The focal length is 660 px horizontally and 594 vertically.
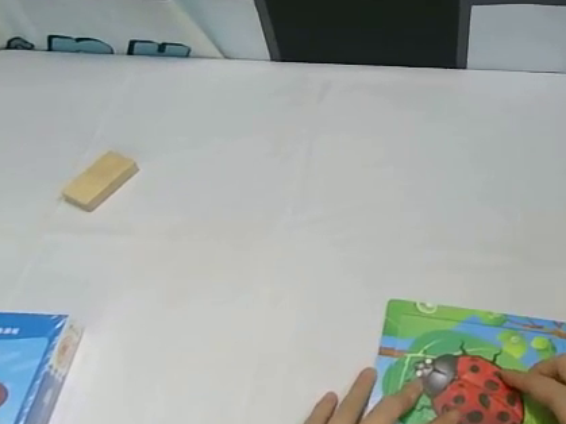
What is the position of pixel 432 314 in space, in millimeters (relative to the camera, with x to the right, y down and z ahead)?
(116, 88, 507)

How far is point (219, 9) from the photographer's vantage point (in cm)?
65.2

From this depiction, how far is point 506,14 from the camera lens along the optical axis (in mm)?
593

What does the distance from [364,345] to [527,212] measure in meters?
0.193

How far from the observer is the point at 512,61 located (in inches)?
25.54

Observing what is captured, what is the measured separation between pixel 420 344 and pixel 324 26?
355mm

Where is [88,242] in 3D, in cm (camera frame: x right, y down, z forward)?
(-15.5, 2.5, 58.3)

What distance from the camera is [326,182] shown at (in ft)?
1.960

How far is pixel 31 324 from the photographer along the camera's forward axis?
0.513 m

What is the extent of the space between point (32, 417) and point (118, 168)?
0.235 m

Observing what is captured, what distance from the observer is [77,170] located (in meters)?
0.624

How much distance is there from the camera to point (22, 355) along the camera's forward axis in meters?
0.499

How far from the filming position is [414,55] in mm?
657

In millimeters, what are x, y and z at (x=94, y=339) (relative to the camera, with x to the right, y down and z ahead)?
(-134, 102, 532)

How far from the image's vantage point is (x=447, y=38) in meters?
0.631
